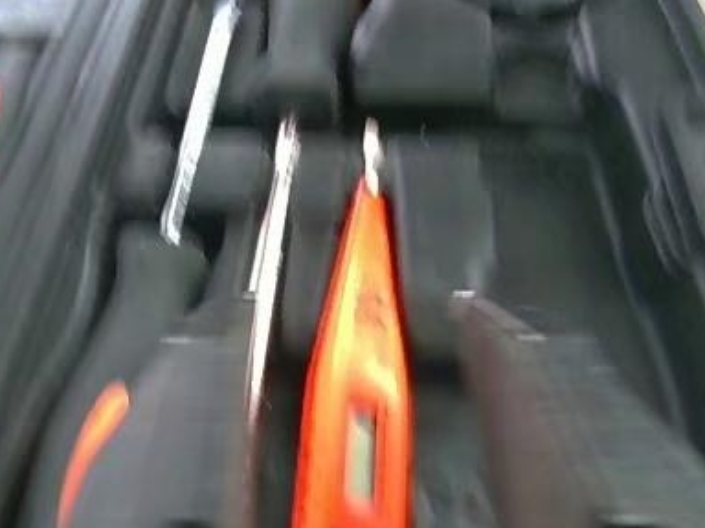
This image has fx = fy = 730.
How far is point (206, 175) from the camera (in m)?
0.16
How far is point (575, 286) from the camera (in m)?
0.15
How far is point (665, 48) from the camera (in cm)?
17.1
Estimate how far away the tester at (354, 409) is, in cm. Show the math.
Physical size: about 1.8 cm
Edges: (303, 407), (411, 413)
Apparent size = sqrt((411 - 303)^2 + (413 - 407)^2) = 108 px
Depth = focal length * physical size / apparent size = 730 * 1.8 / 108 = 12.2 cm
